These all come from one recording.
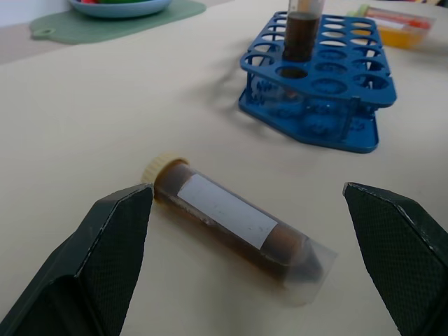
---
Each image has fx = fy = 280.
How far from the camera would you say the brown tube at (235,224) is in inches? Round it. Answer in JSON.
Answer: {"answer_in": 6}
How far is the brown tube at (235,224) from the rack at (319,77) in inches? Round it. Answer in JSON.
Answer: {"answer_in": 6}
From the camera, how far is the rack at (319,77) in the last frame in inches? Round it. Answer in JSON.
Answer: {"answer_in": 9}
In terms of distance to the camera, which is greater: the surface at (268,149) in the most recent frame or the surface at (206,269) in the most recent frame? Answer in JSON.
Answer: {"answer": "surface at (268,149) in the most recent frame"}
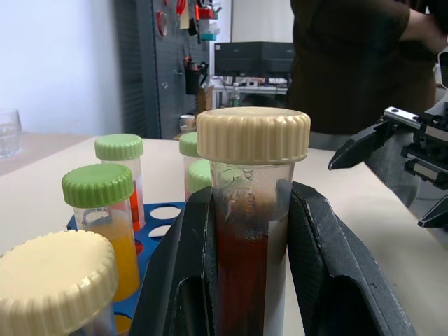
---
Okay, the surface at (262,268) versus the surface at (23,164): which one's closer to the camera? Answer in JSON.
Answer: {"answer": "surface at (262,268)"}
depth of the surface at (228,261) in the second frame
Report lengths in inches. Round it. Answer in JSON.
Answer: {"answer_in": 3}
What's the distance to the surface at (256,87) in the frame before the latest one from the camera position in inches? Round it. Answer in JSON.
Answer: {"answer_in": 11}
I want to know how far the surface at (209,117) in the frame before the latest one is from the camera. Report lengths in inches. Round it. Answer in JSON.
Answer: {"answer_in": 11}
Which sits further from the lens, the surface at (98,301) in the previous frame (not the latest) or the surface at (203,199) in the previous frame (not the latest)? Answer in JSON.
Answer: {"answer": "surface at (203,199) in the previous frame (not the latest)"}
